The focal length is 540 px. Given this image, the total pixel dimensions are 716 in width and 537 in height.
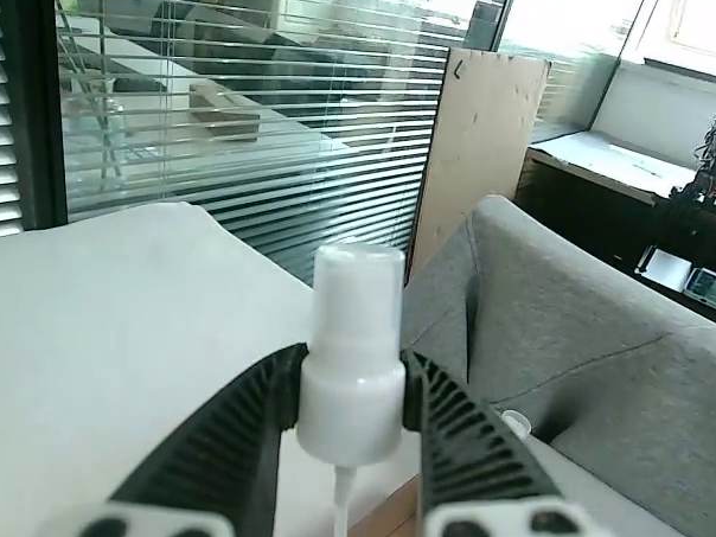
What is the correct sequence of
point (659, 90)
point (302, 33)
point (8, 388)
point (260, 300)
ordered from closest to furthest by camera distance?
point (8, 388) < point (260, 300) < point (302, 33) < point (659, 90)

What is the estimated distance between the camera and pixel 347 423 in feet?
0.39

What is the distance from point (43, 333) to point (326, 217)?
72.4cm

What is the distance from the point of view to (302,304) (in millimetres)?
641

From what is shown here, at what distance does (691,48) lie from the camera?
218.2cm

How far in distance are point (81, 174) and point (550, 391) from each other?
64.9 cm

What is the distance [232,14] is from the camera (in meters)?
0.81

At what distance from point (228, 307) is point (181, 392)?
0.459ft

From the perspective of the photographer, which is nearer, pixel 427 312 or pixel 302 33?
pixel 427 312

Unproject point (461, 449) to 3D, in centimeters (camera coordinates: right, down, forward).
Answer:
(1.8, 3.2, 9.5)

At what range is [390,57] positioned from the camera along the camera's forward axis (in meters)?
1.13

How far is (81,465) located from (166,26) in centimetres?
59.1

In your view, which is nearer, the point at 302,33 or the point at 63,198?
the point at 63,198

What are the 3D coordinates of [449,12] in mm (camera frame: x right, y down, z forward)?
(208, -581, 1231)

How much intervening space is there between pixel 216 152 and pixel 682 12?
2.16m

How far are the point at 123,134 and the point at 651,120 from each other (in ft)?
7.32

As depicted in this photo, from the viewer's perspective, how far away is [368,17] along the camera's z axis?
1.03m

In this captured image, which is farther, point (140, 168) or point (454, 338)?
point (140, 168)

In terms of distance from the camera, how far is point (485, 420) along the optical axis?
10.2 centimetres

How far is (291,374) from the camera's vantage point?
12.1cm

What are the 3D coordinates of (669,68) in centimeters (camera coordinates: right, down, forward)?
(127.3, -82.0, 222.7)

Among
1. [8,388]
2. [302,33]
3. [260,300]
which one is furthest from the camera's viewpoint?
[302,33]

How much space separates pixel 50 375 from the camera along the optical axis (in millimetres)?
469
